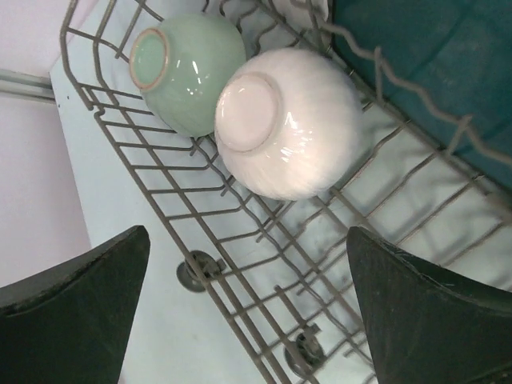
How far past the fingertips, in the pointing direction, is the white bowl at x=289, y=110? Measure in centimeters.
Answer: Still 10.1 centimeters.
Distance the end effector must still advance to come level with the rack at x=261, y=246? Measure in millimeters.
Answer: 84 millimeters more.
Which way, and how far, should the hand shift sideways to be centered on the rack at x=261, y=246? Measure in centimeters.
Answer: Looks like 1.3 centimeters to the right.
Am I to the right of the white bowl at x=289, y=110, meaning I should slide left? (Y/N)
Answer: N.
